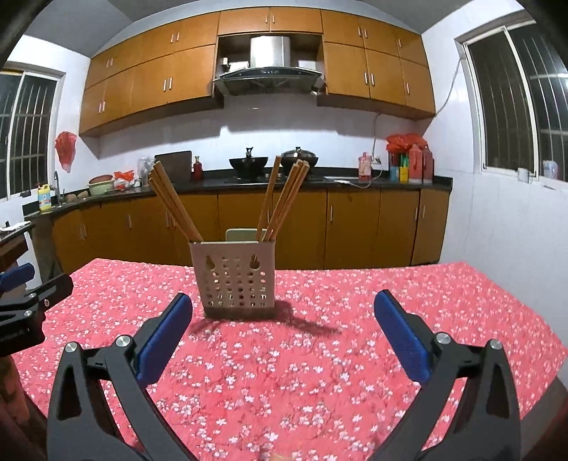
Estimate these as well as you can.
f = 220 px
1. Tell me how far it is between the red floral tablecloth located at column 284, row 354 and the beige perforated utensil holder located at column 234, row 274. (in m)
About 0.143 metres
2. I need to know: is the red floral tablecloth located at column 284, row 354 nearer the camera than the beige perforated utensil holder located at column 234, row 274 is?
Yes
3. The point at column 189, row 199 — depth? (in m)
About 1.455 metres
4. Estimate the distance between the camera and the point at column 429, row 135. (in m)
About 1.689 metres
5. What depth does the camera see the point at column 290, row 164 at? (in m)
About 1.664 metres
